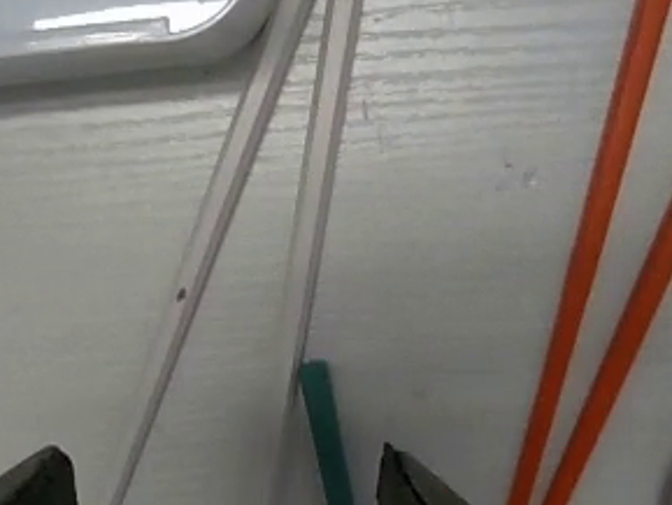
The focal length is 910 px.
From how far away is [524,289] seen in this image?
0.223m

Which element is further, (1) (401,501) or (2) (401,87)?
(2) (401,87)

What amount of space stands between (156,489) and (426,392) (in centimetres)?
7.4

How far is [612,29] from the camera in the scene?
0.714ft

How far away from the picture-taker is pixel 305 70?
0.720 feet

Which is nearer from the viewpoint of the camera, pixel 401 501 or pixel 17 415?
pixel 401 501

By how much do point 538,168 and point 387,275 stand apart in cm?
4.3

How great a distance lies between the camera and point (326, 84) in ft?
0.720

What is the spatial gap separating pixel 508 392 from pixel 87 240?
0.361 ft

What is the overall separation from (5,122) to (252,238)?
6.7cm

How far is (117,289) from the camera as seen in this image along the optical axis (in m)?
0.225

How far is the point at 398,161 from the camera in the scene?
221 mm

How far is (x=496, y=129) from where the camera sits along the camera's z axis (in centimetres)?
22.0

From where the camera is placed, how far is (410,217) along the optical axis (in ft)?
0.728

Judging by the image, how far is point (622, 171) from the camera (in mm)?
218

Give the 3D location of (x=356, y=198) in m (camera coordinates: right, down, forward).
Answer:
(0.005, -0.012, 0.222)

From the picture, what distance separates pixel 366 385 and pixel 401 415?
0.46 inches

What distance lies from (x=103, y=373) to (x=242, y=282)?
0.141ft

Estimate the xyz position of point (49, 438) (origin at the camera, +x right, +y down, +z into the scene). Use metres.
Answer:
(-0.074, 0.048, 0.228)

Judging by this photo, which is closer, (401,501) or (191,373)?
(401,501)

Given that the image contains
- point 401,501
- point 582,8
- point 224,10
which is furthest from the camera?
point 582,8

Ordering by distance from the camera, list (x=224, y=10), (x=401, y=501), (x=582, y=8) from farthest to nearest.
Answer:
(x=582, y=8) → (x=224, y=10) → (x=401, y=501)

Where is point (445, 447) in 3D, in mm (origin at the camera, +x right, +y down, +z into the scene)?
(27, 49, 226)
